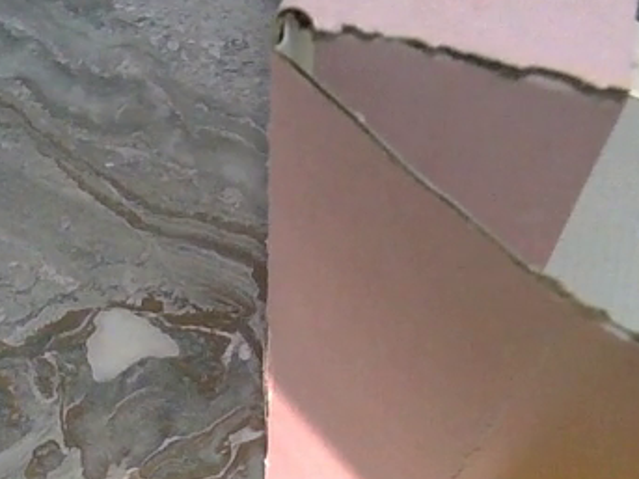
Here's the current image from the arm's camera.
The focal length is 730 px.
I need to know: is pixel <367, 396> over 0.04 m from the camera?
yep
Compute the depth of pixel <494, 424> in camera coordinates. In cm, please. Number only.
6.6
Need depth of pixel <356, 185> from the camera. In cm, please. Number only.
6.5
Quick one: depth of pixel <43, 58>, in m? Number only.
0.216
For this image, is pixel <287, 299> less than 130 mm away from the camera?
yep
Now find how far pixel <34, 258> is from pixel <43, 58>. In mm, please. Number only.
68
